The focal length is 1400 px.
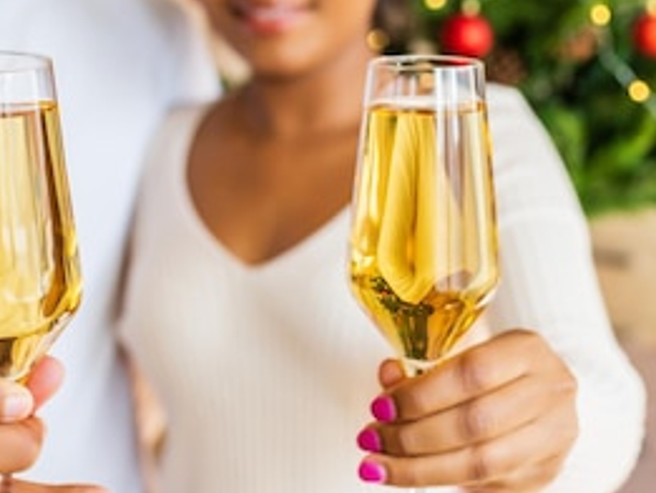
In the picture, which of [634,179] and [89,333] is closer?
[89,333]

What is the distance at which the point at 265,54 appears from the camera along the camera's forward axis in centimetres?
102

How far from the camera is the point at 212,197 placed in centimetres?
105

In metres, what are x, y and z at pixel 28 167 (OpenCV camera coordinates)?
(-0.13, -0.03, 0.62)

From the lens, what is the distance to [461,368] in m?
0.72

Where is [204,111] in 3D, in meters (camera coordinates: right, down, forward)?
(-0.10, -0.11, 1.13)

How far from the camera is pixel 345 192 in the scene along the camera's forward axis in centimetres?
101

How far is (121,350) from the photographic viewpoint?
1.13 meters

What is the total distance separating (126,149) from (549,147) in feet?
1.09

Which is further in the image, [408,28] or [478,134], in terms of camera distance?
[408,28]

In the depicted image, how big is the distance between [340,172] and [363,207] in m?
0.31

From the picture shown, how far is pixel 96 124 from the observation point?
109 centimetres

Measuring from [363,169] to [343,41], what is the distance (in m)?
0.35

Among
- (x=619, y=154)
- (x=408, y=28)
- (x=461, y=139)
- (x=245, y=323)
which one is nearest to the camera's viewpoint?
(x=461, y=139)

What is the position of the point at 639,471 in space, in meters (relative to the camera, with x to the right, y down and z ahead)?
(0.35, 0.25, 1.59)

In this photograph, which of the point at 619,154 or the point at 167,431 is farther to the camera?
the point at 619,154

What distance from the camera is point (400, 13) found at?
1277mm

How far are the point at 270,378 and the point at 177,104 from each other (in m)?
0.31

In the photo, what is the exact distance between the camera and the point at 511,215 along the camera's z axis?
919 millimetres

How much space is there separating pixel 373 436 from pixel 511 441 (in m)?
0.07

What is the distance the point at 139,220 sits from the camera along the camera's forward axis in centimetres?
109

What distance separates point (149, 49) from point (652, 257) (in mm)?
2145

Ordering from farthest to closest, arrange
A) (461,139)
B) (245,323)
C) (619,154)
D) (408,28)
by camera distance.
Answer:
(619,154) > (408,28) > (245,323) > (461,139)
